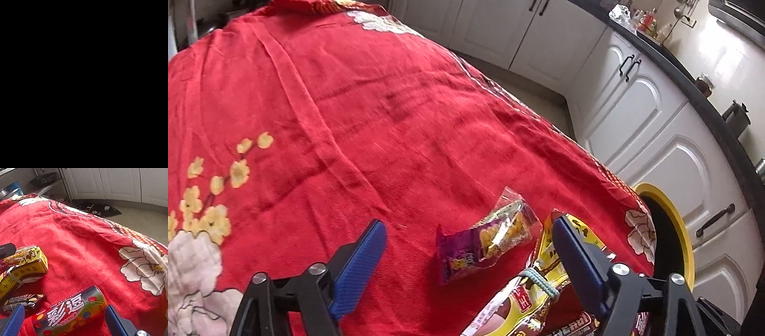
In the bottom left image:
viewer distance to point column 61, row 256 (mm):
199
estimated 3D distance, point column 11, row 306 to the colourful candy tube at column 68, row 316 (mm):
86
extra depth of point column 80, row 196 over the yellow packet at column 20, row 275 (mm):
1371
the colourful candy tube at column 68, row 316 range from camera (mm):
110
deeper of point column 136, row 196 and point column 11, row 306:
point column 136, row 196
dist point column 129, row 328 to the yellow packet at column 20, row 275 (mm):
149
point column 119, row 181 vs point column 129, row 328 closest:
point column 129, row 328
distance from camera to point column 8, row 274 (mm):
158
